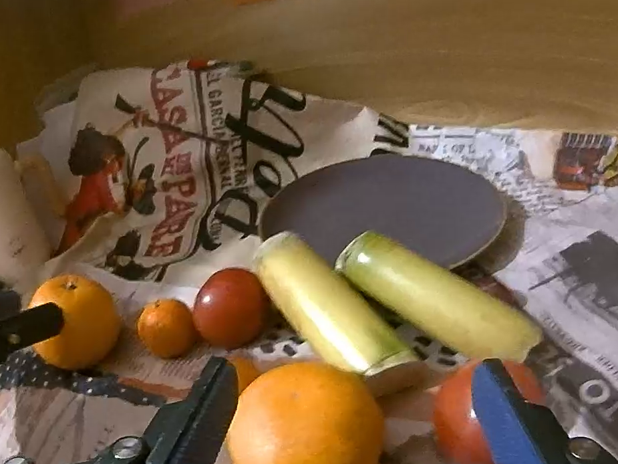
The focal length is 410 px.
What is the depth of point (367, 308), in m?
0.205
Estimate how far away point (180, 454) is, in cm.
7.3
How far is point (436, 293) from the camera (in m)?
0.199
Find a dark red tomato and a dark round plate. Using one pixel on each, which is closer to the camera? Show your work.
Dark red tomato: pixel (232, 305), depth: about 22.6 cm
Dark round plate: pixel (432, 205), depth: about 33.9 cm
Comparison: 22.6 < 33.9
Closer to the camera: dark red tomato
